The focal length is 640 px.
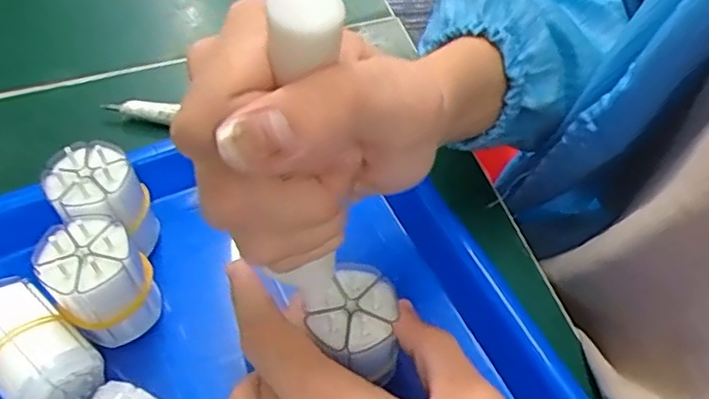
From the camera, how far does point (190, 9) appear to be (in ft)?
1.498

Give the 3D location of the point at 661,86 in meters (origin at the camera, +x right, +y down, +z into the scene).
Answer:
(0.121, -0.045, 0.251)

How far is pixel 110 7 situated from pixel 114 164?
0.201m

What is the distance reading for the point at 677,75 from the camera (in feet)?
0.808

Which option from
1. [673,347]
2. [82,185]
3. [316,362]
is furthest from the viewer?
[82,185]

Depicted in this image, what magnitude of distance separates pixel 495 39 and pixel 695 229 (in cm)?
12.0

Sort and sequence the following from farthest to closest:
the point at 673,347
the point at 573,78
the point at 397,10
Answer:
1. the point at 397,10
2. the point at 573,78
3. the point at 673,347

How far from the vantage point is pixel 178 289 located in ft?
1.118

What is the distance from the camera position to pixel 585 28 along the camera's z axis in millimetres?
327

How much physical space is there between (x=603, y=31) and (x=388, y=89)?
20.1cm

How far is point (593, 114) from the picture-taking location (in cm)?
29.0

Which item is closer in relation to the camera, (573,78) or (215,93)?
(215,93)

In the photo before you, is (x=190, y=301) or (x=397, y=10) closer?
(x=190, y=301)

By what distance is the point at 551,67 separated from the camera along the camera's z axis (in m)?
0.297

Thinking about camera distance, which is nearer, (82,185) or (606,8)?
(82,185)

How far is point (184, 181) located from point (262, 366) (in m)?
0.158

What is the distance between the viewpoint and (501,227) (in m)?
0.361

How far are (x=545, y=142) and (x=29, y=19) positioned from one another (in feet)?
1.092

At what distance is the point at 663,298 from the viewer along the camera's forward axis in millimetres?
247

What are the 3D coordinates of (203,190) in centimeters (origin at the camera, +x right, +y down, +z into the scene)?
(-4.1, -0.3, 17.2)

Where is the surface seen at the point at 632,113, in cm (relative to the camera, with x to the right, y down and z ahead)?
(11.9, -3.7, 27.2)

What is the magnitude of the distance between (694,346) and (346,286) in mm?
135

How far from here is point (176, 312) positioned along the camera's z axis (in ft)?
1.103
